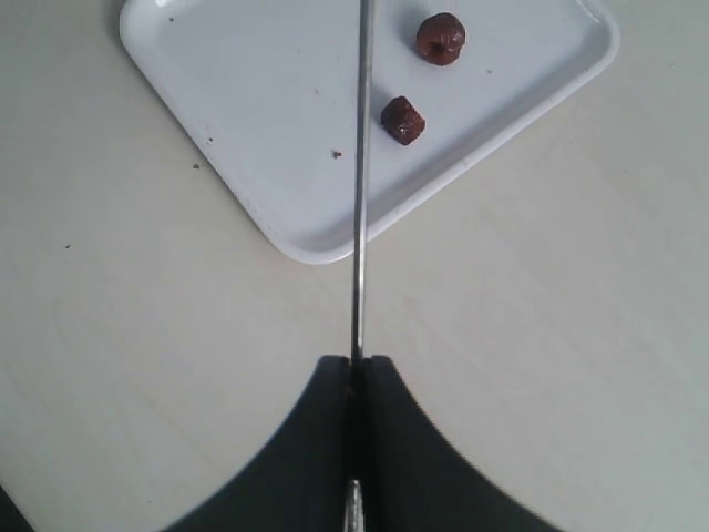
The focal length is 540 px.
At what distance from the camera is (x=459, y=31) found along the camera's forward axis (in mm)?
323

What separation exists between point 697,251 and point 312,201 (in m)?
0.233

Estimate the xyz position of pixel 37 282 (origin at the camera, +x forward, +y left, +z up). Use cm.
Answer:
(28.2, 16.1, -2.0)

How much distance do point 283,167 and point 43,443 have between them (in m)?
0.183

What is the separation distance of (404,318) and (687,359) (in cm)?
16.4

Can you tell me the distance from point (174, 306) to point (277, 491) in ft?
0.767

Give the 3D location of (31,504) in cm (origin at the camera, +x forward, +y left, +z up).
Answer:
(25.7, 15.0, -12.2)

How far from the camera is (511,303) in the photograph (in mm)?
309

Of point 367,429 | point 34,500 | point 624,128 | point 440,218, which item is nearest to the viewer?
point 367,429

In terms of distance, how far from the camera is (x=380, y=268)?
305mm

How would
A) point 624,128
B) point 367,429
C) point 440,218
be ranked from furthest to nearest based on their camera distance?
1. point 624,128
2. point 440,218
3. point 367,429

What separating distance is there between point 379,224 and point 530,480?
15.5 centimetres

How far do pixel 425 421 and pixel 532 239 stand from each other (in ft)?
0.827

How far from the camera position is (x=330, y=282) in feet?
0.983

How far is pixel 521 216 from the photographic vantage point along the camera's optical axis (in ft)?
1.061

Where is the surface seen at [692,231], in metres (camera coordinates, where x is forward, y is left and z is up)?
(0.335, -0.207, 0.008)

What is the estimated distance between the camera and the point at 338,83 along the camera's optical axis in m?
0.330

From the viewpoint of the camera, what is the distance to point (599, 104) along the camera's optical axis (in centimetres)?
35.0

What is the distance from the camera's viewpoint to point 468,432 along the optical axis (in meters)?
0.289

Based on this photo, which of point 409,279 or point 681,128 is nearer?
point 409,279

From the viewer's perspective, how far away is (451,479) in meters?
0.072

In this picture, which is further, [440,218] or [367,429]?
[440,218]
